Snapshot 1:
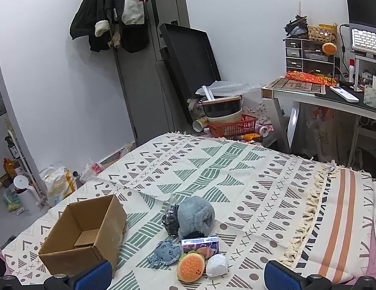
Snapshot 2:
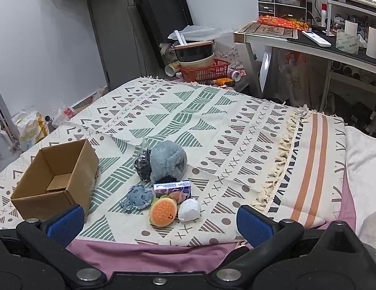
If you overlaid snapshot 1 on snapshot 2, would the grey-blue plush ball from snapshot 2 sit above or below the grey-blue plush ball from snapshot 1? above
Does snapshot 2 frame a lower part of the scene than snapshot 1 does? yes
